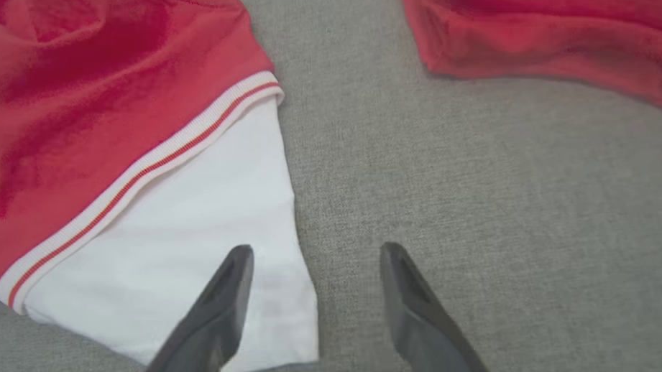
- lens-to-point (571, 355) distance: 0.107m
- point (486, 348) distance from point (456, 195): 0.052m
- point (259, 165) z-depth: 0.151m
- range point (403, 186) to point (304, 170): 0.041m
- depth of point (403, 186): 0.139m
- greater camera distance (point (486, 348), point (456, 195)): Point (456, 195)
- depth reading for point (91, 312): 0.127m
